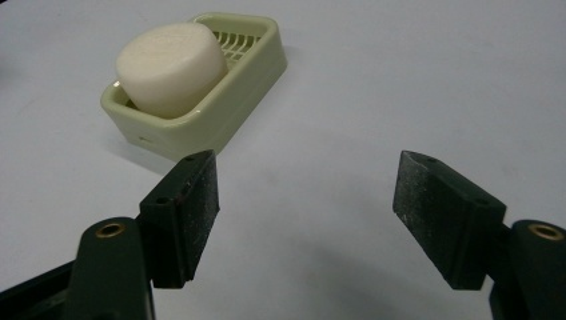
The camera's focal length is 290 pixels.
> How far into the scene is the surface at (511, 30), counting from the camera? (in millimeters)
I'd say 211 millimeters.
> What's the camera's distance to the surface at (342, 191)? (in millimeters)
It's about 155 millimeters away.
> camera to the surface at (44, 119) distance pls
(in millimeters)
Depth: 244 millimeters.
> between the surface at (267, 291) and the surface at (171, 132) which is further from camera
Probably the surface at (171, 132).
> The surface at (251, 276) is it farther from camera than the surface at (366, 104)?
nope
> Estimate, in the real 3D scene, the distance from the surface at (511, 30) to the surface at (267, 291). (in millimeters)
Approximately 247 millimeters.
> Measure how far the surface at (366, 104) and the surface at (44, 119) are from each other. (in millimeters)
approx 262 millimeters
